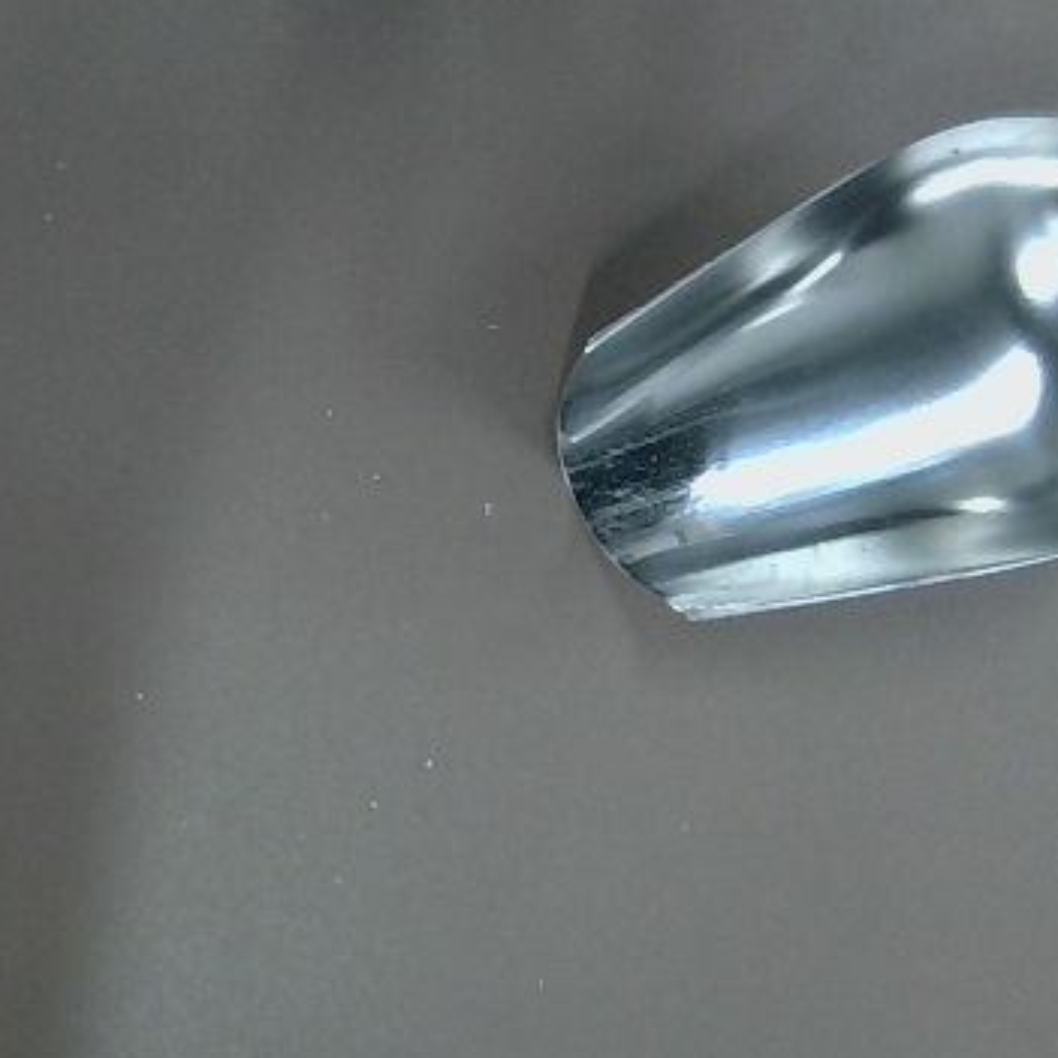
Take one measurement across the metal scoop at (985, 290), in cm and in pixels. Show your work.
True size ≈ 9.8 cm
Opposite edges: (956, 129), (1035, 562)
Apparent size = √((1035 − 956)² + (562 − 129)²) = 440 px
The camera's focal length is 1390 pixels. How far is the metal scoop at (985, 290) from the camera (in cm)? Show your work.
Distance from the camera = focal length × true size ÷ apparent size = 1390 × 9.8 ÷ 440 = 31.0 cm
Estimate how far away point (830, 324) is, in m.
0.316
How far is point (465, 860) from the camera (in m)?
0.339
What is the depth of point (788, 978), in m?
0.349
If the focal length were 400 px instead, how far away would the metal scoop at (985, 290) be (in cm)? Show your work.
Distance from the camera = focal length × true size ÷ apparent size = 400 × 9.8 ÷ 440 = 8.9 cm
